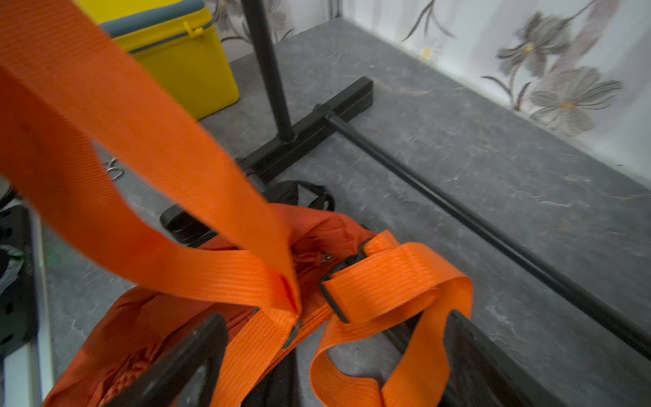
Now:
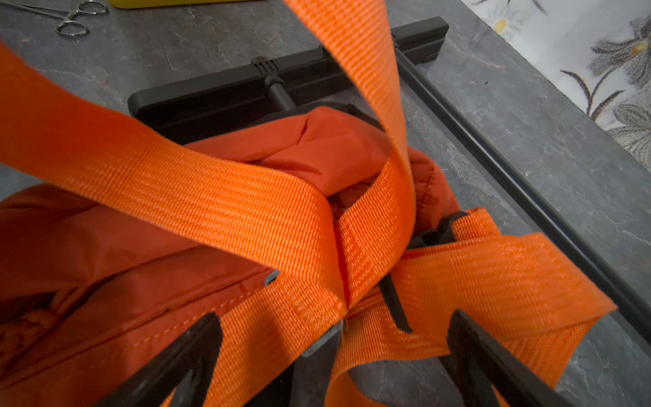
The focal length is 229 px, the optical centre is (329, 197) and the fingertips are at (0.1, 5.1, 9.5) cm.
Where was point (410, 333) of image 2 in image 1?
[348, 323]
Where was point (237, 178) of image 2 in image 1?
[219, 259]
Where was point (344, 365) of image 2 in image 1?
[318, 351]
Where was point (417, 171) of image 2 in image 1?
[331, 224]
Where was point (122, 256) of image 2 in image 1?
[176, 319]
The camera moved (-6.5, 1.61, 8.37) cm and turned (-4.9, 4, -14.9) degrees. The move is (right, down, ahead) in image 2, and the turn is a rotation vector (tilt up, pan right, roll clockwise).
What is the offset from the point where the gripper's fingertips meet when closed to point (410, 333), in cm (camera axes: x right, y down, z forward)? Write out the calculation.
In image 1: (348, 323)
Lens distortion: small
Corrected for the turn = (348, 323) rotated by (4.9, -4, 14.9) degrees = (302, 298)
Disparity in x = 302 - 410 = -108 px
Pixels from centre = 302 - 329 = -27 px
Depth = (focal length * move right - pixels from centre * move ahead) / disparity = (229 * (-6.5) - (-27) * 8.37) / (-108) = (-1488.5 - (-225.99)) / (-108) = -1262.51 / (-108) = 11.7 cm
Right of the camera ≈ 4.1 cm
Down from the camera ≈ 6.5 cm
From the fingertips = (right, down, depth) - fingertips = (4.1, 6.5, 11.7) - (0.1, 5.1, 9.5) = (4.0, 1.4, 2.2) cm
Would the fingertips close on that exact spot? no
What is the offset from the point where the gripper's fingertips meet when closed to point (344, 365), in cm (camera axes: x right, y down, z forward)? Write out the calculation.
In image 1: (318, 351)
Lens distortion: small
Corrected for the turn = (318, 351) rotated by (4.9, -4, 14.9) degrees = (268, 316)
Disparity in x = 268 - 344 = -76 px
Pixels from centre = 268 - 329 = -61 px
Depth = (focal length * move right - pixels from centre * move ahead) / disparity = (229 * (-6.5) - (-61) * 8.37) / (-76) = (-1488.5 - (-510.57)) / (-76) = -977.93 / (-76) = 12.9 cm
Right of the camera ≈ 0.8 cm
Down from the camera ≈ 8.9 cm
From the fingertips = (right, down, depth) - fingertips = (0.8, 8.9, 12.9) - (0.1, 5.1, 9.5) = (0.7, 3.8, 3.4) cm
Would the fingertips close on that exact spot? no
